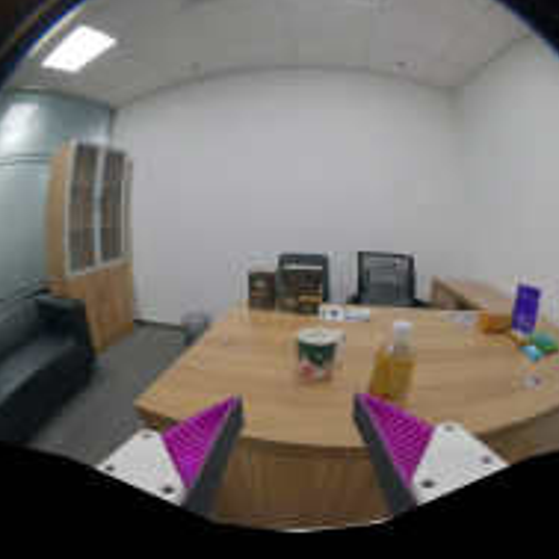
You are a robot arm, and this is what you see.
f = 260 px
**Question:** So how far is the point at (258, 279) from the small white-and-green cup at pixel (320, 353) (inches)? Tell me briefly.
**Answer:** Roughly 19.2 inches in a straight line.

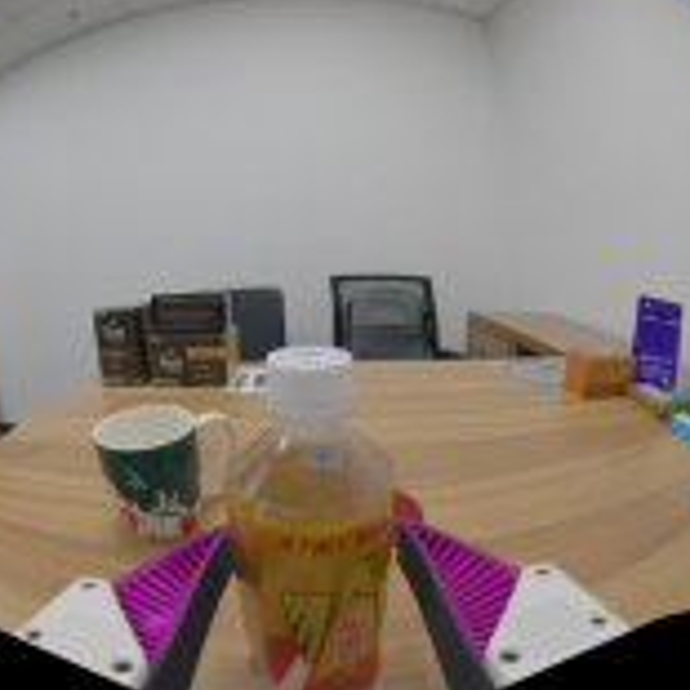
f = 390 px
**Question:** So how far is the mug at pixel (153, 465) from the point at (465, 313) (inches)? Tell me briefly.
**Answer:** Roughly 77.9 inches in a straight line.

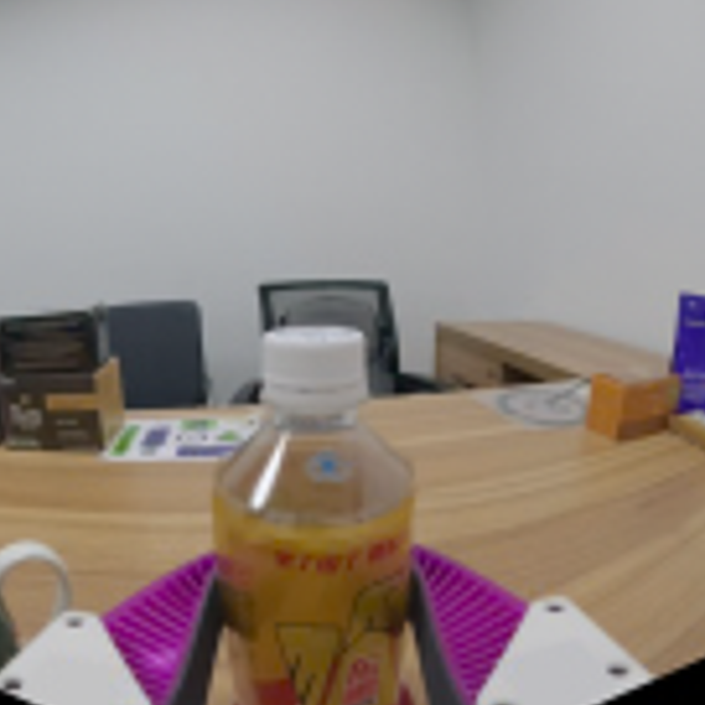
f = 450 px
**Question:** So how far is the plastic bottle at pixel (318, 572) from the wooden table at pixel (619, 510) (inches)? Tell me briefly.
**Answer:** Roughly 14.7 inches in a straight line.

